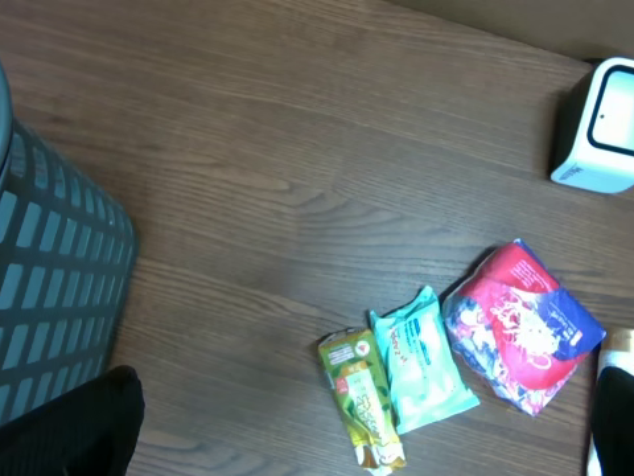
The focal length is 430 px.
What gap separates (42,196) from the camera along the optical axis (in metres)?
0.267

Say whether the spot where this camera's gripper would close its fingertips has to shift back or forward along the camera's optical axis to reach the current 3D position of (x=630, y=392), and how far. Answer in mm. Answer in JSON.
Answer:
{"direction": "back", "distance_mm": 23}

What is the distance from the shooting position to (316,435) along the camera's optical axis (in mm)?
443

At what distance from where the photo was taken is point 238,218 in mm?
481

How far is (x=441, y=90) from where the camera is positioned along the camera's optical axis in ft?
1.640

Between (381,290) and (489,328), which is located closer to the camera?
(489,328)

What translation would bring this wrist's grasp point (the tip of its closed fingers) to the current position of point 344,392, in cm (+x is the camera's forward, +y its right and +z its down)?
(31.2, 1.8, 11.2)

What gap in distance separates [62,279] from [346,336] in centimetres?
24.6

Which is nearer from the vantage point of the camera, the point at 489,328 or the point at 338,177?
the point at 489,328

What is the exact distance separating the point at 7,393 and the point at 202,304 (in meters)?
0.203

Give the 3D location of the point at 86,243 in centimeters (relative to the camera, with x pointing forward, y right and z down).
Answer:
(33.3, -16.9, 0.4)

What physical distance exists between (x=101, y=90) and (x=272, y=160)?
21.0 centimetres

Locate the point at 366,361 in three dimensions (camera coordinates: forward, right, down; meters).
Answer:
(0.411, 0.048, 0.119)

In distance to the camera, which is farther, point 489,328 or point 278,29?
point 278,29

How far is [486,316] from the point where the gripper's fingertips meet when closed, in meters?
0.346

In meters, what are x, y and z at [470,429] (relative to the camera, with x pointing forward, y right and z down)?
(0.440, 0.164, 0.203)

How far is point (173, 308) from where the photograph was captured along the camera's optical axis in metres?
0.467

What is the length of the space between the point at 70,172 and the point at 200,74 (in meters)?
0.244

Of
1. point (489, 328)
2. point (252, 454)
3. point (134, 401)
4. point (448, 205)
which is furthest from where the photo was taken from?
point (448, 205)

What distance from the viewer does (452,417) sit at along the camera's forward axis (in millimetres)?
442

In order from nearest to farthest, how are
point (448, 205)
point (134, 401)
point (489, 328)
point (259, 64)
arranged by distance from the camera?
point (134, 401), point (489, 328), point (448, 205), point (259, 64)

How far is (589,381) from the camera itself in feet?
1.453

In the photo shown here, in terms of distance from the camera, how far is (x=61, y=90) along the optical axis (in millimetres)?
509

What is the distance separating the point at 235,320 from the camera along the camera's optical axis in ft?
1.522

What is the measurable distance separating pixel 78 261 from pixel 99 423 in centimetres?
27.6

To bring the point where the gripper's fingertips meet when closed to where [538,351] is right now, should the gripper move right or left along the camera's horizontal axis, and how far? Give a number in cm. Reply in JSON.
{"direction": "right", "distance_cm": 20.3}

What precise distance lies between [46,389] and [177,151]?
0.269 meters
